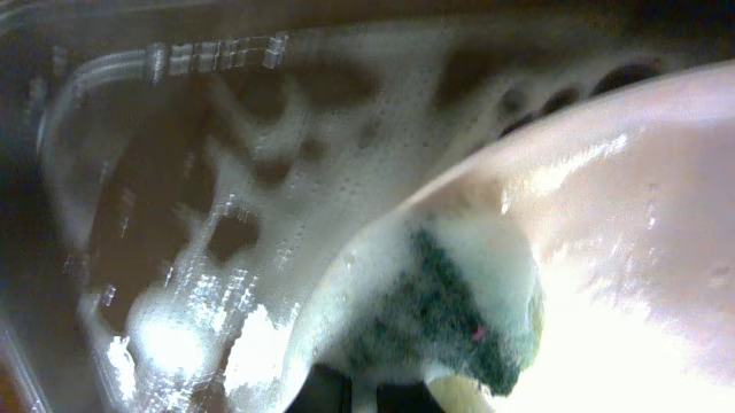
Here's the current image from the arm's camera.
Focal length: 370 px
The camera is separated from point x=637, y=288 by 8.7 centimetres.
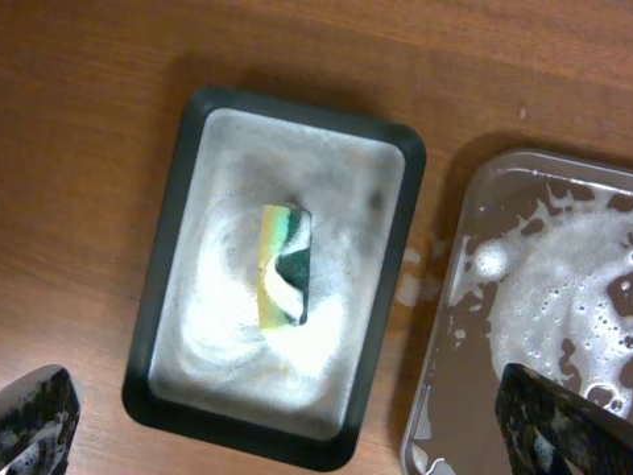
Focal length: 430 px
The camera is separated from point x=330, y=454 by 34.7 centimetres.
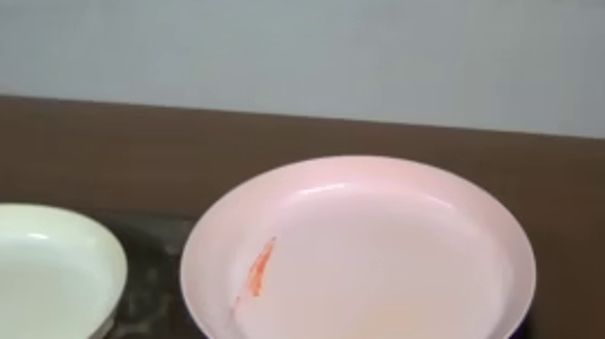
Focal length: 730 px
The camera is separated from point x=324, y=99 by 63.5 centimetres.
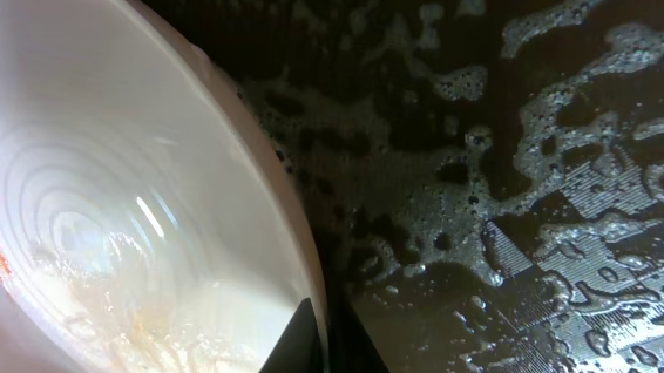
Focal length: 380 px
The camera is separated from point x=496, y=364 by 8.9 centimetres.
